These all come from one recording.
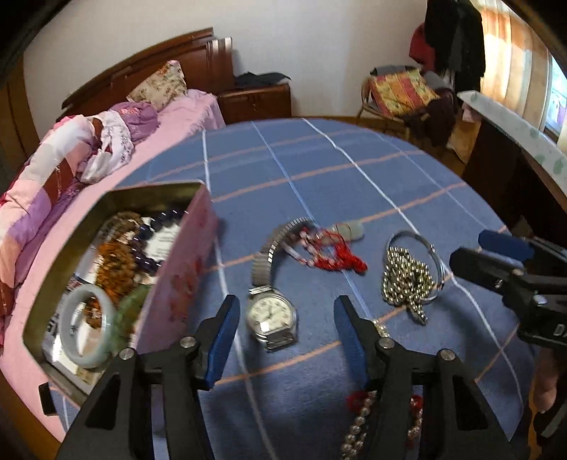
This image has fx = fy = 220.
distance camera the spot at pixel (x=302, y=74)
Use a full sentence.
The z-distance from the camera to the spot at pixel (x=302, y=74) is 148.3 centimetres.
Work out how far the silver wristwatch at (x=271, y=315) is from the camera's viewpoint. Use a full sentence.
The distance between the lens and the silver wristwatch at (x=271, y=315) is 13.2 centimetres.
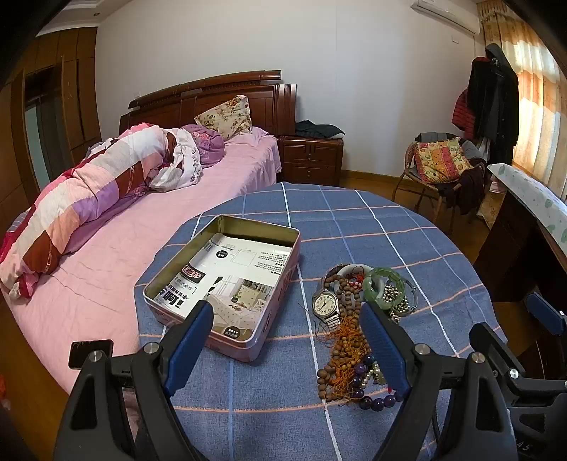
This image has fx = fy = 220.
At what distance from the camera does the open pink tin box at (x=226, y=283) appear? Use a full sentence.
From where the picture was taken, the open pink tin box at (x=226, y=283) is about 29.7 centimetres away.
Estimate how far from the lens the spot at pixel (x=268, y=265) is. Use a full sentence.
By my estimate, the spot at pixel (x=268, y=265) is 33.1 centimetres from the camera.
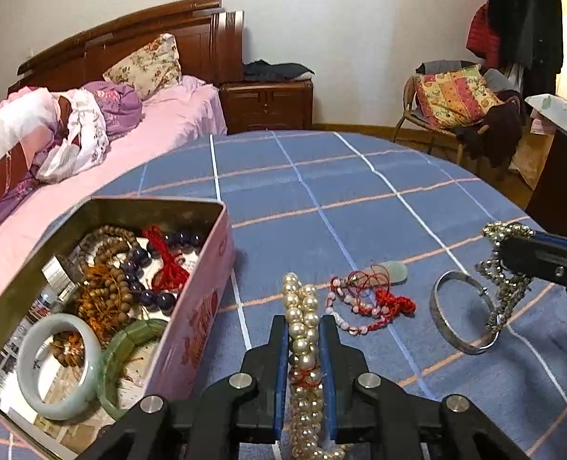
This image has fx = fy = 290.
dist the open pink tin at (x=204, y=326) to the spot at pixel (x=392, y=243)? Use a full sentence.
Going straight from the open pink tin at (x=204, y=326) to the spot at pixel (x=392, y=243) covers 16.7 centimetres.
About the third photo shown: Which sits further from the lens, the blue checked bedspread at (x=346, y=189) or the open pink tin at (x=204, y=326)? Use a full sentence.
From the camera's viewpoint, the farther of the open pink tin at (x=204, y=326) and the blue checked bedspread at (x=346, y=189) is the blue checked bedspread.
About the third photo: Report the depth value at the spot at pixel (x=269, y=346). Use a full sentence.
The depth at the spot at pixel (x=269, y=346) is 9.6 centimetres.
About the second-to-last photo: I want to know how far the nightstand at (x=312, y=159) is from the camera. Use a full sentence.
The distance between the lens and the nightstand at (x=312, y=159) is 167.8 centimetres.
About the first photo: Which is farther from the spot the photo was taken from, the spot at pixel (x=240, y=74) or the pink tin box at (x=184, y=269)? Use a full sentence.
Of the spot at pixel (x=240, y=74) and the pink tin box at (x=184, y=269), the one sitting further away is the spot at pixel (x=240, y=74).
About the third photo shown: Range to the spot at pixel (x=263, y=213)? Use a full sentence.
The z-distance from the camera to the spot at pixel (x=263, y=213) is 27.4 centimetres.
